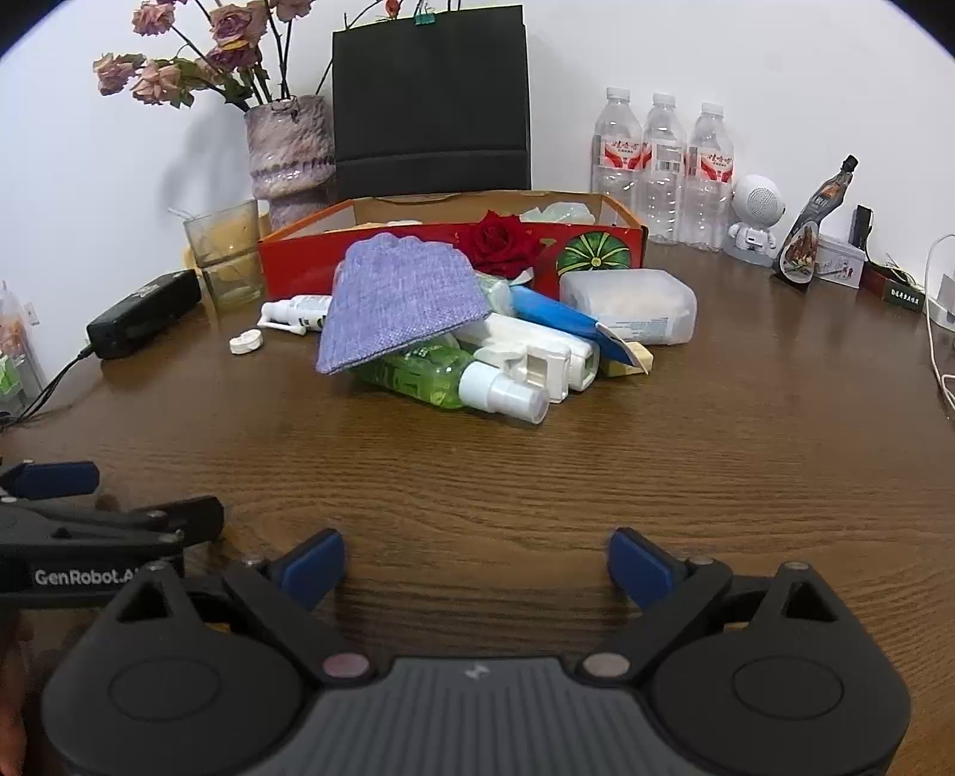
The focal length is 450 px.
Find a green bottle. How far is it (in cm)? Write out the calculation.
Location: (436, 373)
Edge pixels: (443, 407), (463, 350)
Size in the image = √((463 - 443)² + (407 - 350)²) = 60 px
True size ≈ 3.1 cm
Distance from the camera = focal length × true size / size in the image = 450 × 3.1 / 60 = 23.2 cm
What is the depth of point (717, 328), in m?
0.32
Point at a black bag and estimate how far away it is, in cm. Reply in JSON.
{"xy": [433, 103], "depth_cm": 42.8}
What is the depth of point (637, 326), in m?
0.27
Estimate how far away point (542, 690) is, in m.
0.05
